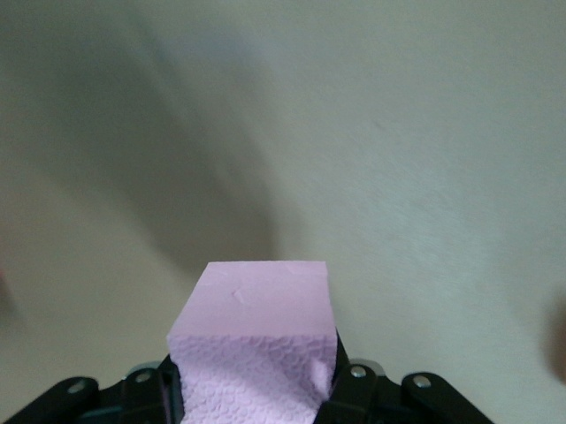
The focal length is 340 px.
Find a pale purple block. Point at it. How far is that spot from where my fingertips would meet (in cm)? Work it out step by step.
Where the fingertips would meet: at (262, 337), depth ≈ 16.4 cm
Pale purple block: at (252, 340), depth ≈ 11.1 cm
Forward = object depth − fingertip depth = 11.1 − 16.4 = -5.3 cm
Right of the fingertips ≈ 0.0 cm
Down from the fingertips ≈ -1.8 cm
Distance = √(forward² + right² + down²) = √((-5.3)² + 0.0² + (-1.8)²) = 5.6 cm
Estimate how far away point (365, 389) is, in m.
0.104
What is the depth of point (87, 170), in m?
0.227
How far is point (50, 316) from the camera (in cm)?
25.3
